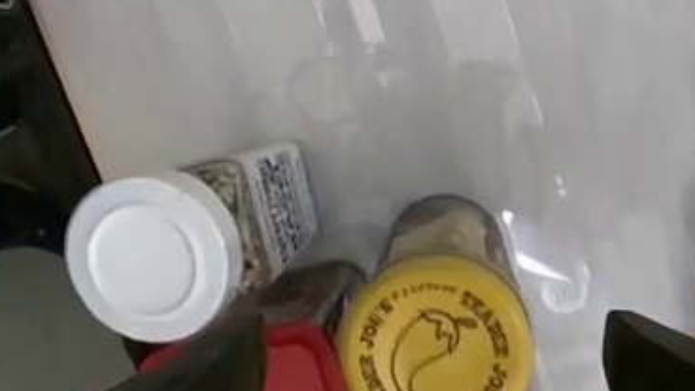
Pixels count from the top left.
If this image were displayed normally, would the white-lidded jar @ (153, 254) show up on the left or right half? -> left
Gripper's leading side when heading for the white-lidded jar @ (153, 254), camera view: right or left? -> left
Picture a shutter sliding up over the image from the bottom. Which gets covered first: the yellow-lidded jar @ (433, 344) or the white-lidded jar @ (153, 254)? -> the yellow-lidded jar
